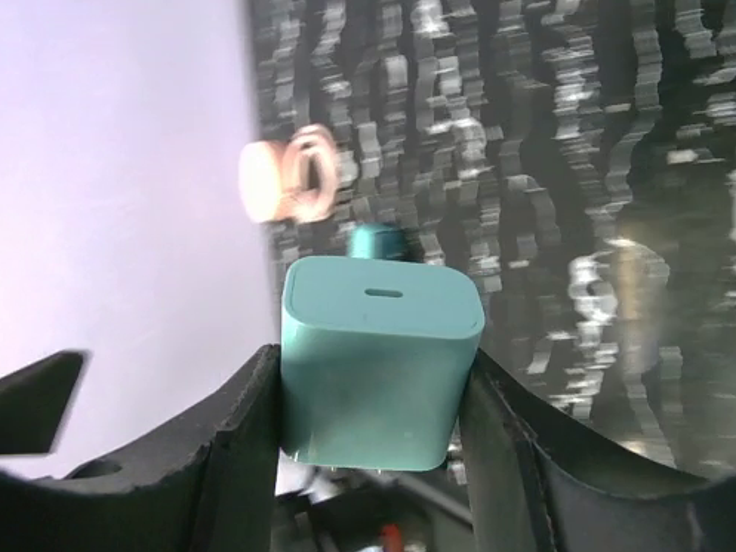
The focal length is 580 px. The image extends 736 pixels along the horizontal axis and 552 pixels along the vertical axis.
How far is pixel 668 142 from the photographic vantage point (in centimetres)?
30.6

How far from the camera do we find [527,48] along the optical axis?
0.380 m

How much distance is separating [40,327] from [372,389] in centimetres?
73.8

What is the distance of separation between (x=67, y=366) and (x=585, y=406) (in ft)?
1.012

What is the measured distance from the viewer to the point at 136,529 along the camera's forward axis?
55 mm

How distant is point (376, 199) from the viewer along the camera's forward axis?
56.5 cm

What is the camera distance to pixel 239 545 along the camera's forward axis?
9.1cm

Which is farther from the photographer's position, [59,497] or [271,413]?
[271,413]

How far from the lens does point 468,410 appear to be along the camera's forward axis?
12.5cm

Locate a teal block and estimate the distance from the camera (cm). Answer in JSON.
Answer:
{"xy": [378, 348], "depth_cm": 11.6}

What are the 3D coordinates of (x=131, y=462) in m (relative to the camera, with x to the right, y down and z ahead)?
(-0.031, 0.024, 0.076)

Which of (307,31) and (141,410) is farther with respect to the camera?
(141,410)

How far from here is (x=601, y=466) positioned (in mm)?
70

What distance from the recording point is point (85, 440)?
768 millimetres

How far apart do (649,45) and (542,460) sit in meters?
0.305

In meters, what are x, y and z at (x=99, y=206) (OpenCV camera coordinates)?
(-0.349, -0.091, 0.760)

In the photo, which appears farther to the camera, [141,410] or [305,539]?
[141,410]

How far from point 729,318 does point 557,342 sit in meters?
0.118
